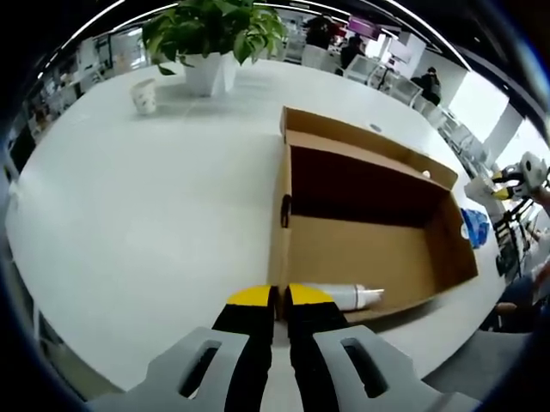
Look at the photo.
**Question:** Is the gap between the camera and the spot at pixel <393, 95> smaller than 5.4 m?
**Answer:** Yes.

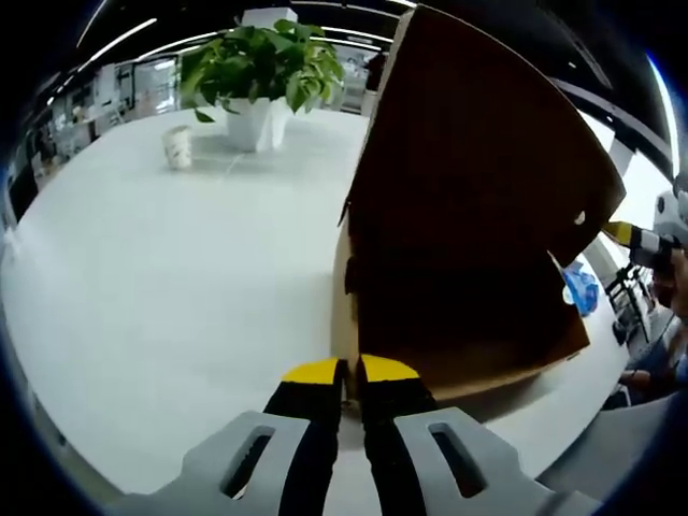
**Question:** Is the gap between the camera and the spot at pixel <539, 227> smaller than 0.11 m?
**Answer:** No.

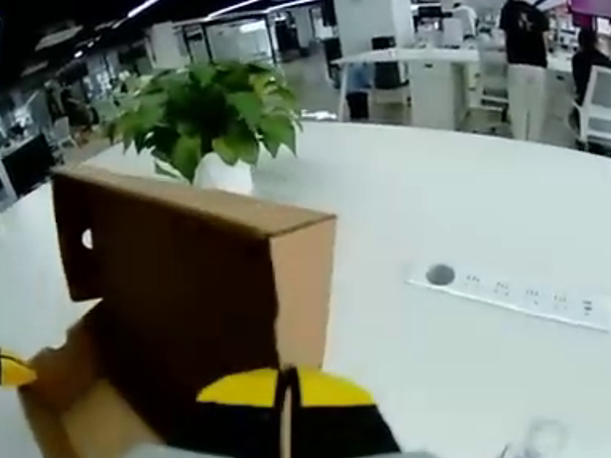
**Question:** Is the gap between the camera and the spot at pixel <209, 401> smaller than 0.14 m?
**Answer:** Yes.

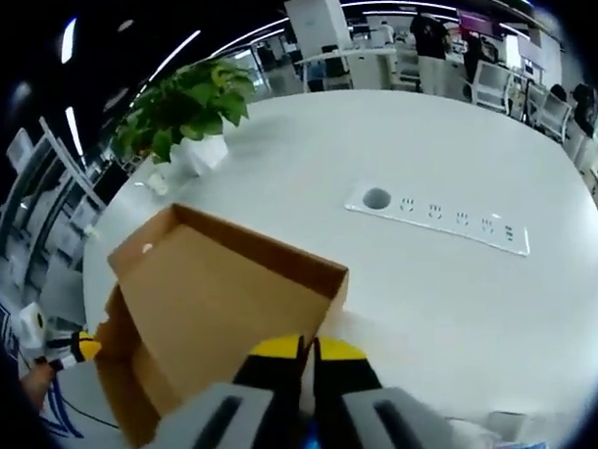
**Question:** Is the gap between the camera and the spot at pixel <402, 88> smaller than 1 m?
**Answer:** No.

